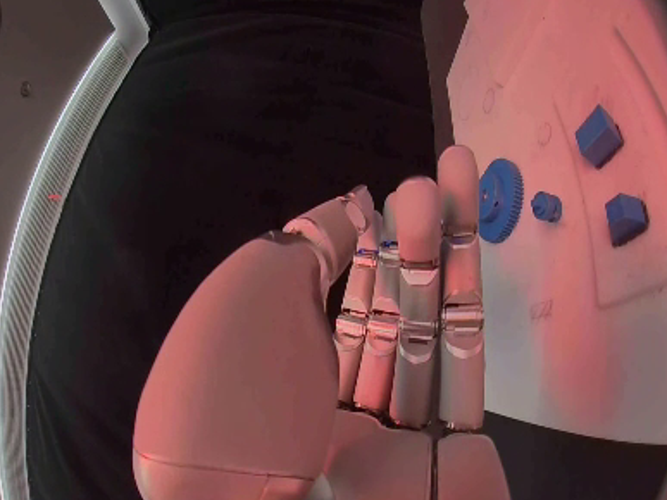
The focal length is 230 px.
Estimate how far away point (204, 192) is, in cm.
67.4
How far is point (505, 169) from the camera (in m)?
0.14
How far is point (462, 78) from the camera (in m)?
0.23
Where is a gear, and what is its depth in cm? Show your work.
Position in the image: (497, 195)
Edge pixels: (501, 159), (501, 242)
Apparent size = 242 - 159 = 83 px
Actual size ≈ 5.6 cm
Distance = focal length × actual size / apparent size = 230 × 5.6 / 83 = 15.5 cm
